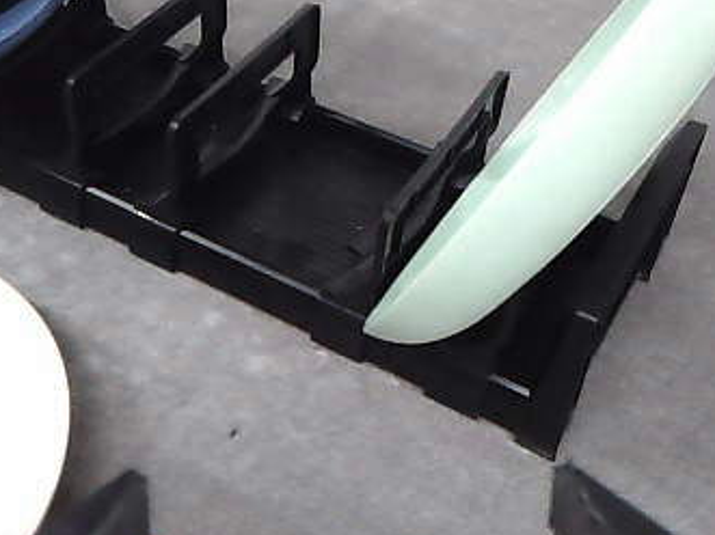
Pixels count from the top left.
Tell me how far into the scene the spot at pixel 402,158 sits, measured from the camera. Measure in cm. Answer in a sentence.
In camera coordinates, the spot at pixel 402,158 has a depth of 45.8 cm.

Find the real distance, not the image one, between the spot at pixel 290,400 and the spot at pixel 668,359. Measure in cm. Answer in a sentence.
Taking depth into account, the spot at pixel 290,400 and the spot at pixel 668,359 are 15.3 cm apart.

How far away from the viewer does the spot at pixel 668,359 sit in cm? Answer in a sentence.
The spot at pixel 668,359 appears at a camera distance of 39.6 cm.

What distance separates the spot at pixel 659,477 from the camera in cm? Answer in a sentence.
The spot at pixel 659,477 has a depth from the camera of 35.8 cm.

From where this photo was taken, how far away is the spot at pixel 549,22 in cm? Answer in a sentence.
Looking through the camera, the spot at pixel 549,22 is about 56.1 cm away.

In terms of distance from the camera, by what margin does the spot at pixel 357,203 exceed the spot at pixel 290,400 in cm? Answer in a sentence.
The distance from the camera to the spot at pixel 357,203 minus the distance to the spot at pixel 290,400 comes out to 7.0 cm.

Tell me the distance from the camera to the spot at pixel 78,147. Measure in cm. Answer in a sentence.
The distance between the lens and the spot at pixel 78,147 is 40.6 cm.

